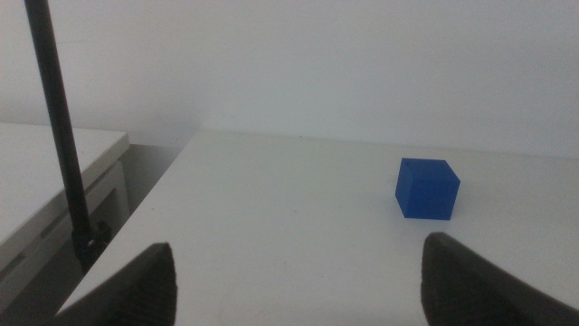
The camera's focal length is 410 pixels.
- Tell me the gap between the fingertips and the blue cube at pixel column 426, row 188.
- Roughly 35.7 cm.
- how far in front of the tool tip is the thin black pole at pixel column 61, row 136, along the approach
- Roughly 32.2 cm.
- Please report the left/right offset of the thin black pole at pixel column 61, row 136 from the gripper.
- 24.7 cm to the left.
